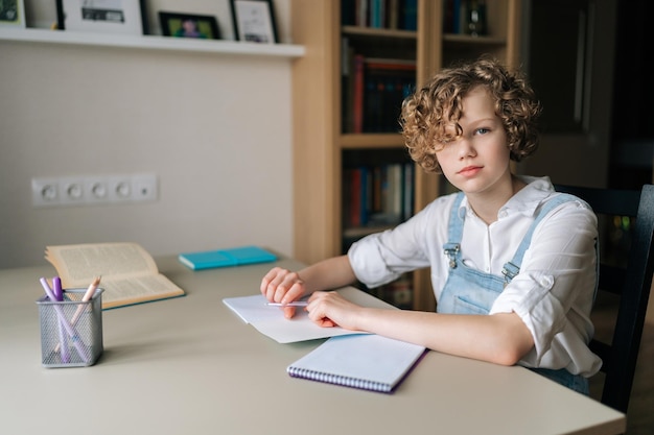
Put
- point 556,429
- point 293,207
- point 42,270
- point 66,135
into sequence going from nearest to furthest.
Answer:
1. point 556,429
2. point 42,270
3. point 66,135
4. point 293,207

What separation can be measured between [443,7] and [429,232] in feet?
3.92

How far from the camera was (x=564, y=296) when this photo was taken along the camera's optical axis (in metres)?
1.04

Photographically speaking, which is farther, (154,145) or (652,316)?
(154,145)

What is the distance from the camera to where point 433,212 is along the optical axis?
1.49 meters

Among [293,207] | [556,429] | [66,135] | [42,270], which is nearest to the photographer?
[556,429]

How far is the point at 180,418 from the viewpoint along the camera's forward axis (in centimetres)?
81

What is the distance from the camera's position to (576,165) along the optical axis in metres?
3.96

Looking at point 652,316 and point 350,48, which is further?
point 350,48

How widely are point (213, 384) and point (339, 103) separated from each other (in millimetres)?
1426

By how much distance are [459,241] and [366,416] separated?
654 mm

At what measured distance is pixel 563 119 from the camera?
392 centimetres

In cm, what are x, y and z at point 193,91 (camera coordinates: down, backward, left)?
(-44, -220, 46)

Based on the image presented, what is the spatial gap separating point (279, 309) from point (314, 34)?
1.22 metres

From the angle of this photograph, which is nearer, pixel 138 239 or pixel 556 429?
pixel 556 429

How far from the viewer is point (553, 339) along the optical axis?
3.62 feet

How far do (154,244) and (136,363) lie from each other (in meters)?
1.25

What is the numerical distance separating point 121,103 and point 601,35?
318cm

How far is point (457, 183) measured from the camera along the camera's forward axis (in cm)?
124

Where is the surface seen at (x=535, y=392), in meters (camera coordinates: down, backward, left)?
(0.24, -0.87, -0.29)

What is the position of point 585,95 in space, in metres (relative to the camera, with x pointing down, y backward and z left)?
(-0.77, -4.00, -1.63)

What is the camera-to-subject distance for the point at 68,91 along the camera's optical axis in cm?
202

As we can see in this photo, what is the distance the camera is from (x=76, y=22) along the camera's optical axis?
196 cm
